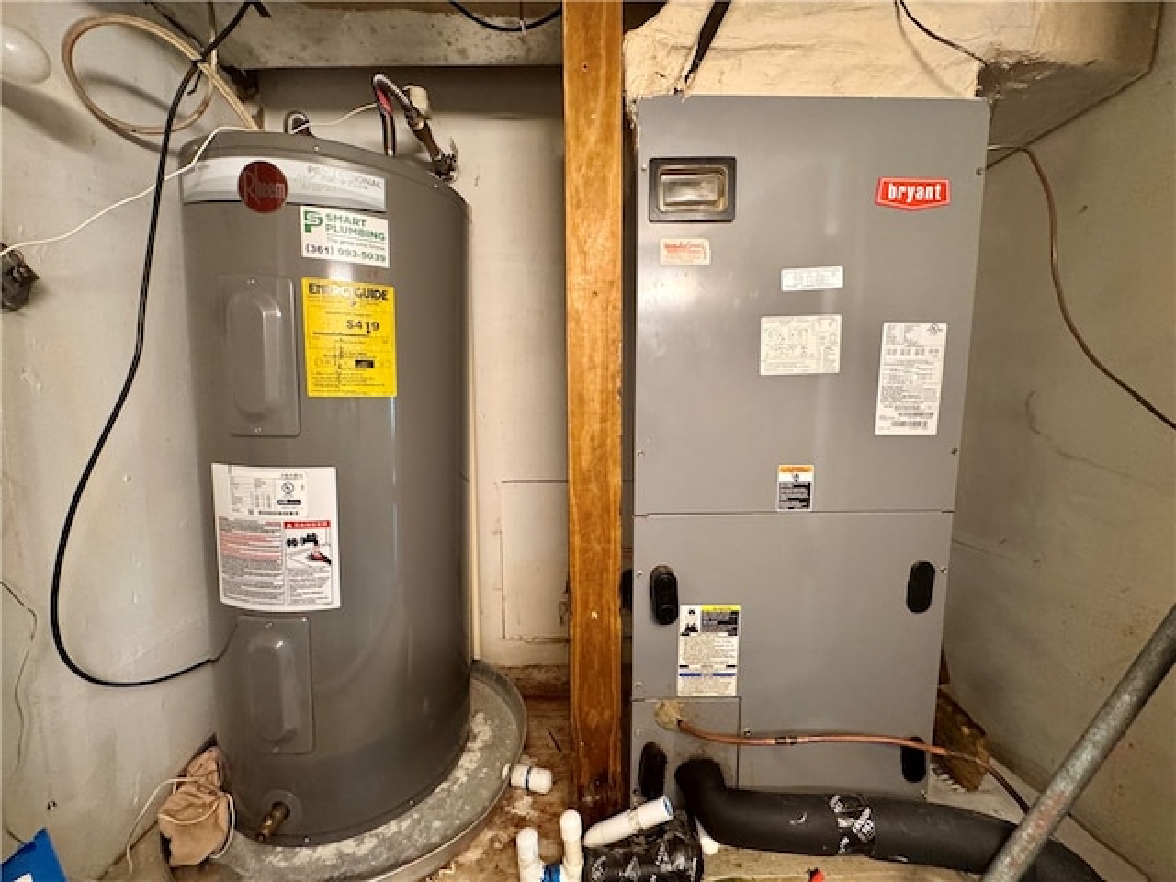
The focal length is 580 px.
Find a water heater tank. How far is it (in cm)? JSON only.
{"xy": [331, 474], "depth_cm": 90.3}
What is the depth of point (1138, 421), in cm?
98.7
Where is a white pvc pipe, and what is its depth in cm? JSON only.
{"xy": [629, 824], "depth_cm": 93.2}
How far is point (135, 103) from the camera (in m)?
0.970
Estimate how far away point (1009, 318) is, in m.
1.217
